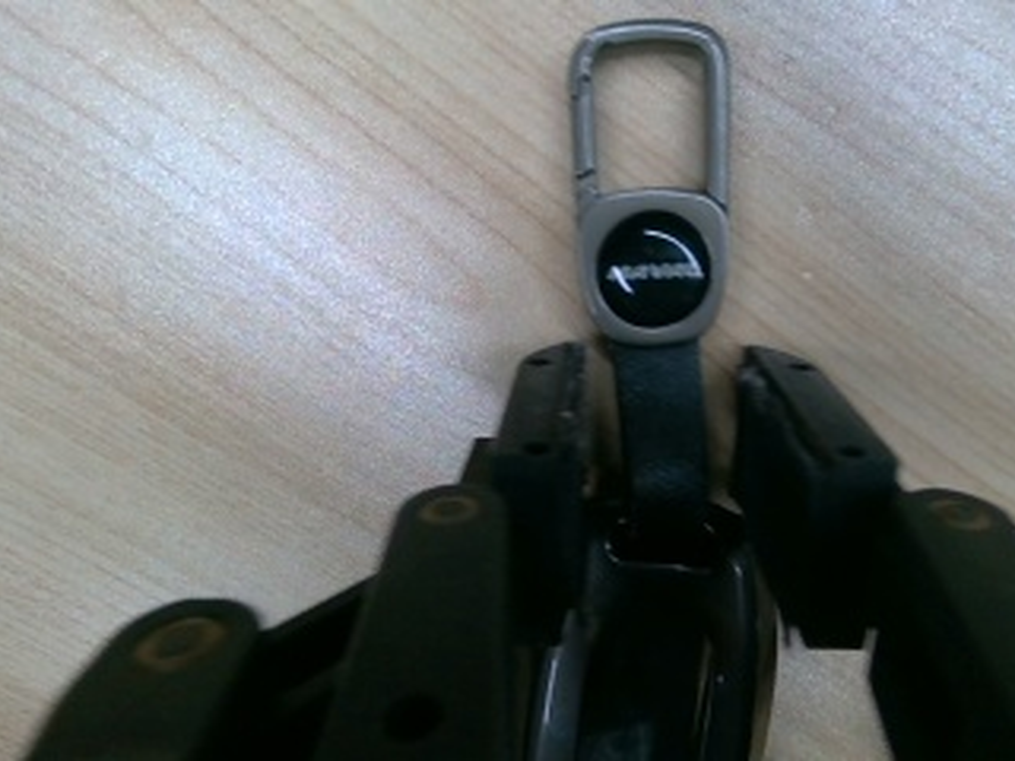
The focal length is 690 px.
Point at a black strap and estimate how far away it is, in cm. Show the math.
Pixel: (658, 378)
Edge pixels: (655, 346), (676, 557)
Size in pixels = √((676 - 655)² + (557 - 346)²) = 212 px
Physical size ≈ 2.7 cm
Depth = focal length · physical size / size in pixels = 690 · 2.7 / 212 = 8.8 cm
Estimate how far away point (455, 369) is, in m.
0.11
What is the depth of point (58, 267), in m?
0.11
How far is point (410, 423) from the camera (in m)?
0.11
